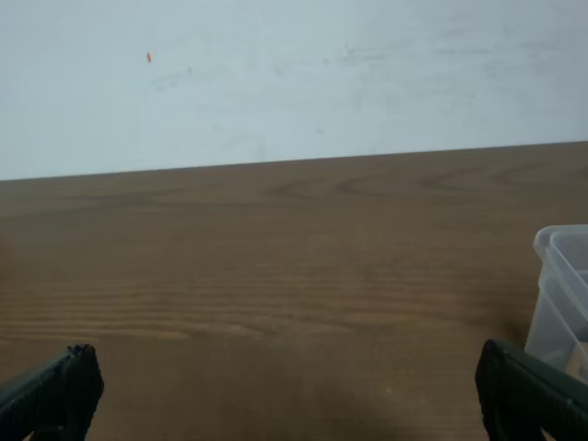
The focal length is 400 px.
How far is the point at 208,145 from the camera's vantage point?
0.608 metres

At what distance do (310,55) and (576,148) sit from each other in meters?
0.410

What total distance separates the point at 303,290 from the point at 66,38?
1.555 feet

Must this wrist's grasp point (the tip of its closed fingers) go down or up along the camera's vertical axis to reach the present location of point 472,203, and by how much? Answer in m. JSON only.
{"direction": "up", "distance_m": 0.053}

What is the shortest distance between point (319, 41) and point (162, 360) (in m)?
0.438

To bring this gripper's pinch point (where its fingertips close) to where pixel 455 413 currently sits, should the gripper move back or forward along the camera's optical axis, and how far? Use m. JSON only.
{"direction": "forward", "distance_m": 0.165}

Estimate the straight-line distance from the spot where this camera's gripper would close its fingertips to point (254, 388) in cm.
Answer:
20.8

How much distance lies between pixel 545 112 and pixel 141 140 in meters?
0.600

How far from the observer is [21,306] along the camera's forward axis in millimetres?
371

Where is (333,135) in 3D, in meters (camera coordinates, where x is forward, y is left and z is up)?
(0.601, -0.059, 0.128)

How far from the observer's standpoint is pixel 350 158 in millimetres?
611

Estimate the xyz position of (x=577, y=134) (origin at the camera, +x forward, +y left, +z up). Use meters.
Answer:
(0.604, -0.422, 0.129)

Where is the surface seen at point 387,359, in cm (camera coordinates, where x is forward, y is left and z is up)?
(29.8, -6.9, -10.4)

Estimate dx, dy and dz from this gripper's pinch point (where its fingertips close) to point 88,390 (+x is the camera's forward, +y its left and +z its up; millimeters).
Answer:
(-6, 42, -5)

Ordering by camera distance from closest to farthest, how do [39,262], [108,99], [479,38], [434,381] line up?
[434,381] < [39,262] < [479,38] < [108,99]

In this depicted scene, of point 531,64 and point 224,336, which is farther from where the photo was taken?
point 531,64

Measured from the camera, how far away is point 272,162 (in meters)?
0.623

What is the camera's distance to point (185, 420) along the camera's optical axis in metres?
0.264

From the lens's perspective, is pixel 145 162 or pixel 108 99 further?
pixel 145 162

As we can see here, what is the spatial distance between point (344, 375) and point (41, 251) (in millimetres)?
377

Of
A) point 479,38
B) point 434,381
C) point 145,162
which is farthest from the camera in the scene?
point 145,162

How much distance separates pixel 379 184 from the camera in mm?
535

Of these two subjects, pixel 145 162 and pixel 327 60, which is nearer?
pixel 327 60

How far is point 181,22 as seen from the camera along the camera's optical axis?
0.519 m

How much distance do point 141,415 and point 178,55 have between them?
456mm

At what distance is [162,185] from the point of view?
22.85 inches

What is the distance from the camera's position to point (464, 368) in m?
0.288
